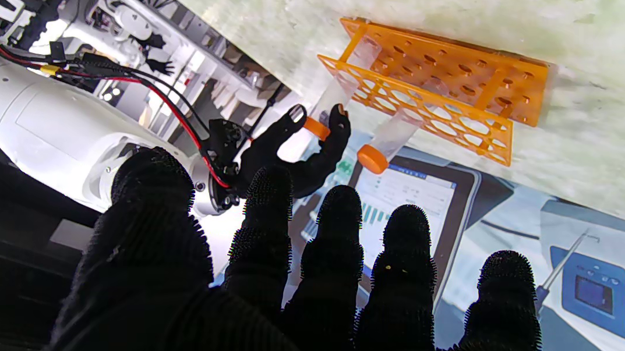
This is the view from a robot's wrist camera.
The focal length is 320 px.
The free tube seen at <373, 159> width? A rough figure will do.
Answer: 33 mm
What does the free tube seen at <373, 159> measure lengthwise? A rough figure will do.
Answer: 72 mm
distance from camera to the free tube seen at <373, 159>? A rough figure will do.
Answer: 319 mm
